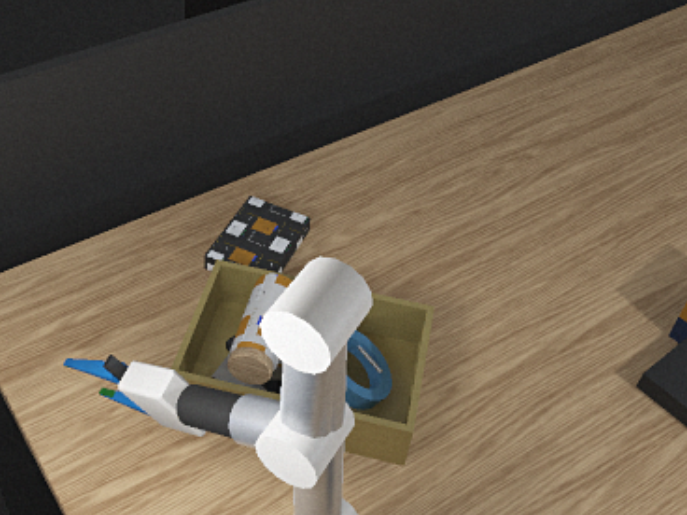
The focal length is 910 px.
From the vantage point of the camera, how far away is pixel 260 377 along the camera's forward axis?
1.110 m

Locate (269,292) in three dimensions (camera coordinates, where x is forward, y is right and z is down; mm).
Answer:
(1160, -95, 44)

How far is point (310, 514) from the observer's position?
2.790 ft

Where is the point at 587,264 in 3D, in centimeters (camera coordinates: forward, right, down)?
(140.0, 36.6, 0.9)

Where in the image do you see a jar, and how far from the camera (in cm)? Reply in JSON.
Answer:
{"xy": [249, 338], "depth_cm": 110.2}

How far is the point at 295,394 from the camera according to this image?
0.723m

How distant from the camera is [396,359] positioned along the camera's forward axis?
1.236 metres

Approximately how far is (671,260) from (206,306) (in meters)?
0.720

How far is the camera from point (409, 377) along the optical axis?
3.991 feet

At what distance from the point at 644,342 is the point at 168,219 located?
0.714m

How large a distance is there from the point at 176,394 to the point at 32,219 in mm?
658

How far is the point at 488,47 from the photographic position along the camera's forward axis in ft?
6.019

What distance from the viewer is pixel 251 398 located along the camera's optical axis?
2.668 ft

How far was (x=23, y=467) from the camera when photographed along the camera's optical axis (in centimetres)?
180.4
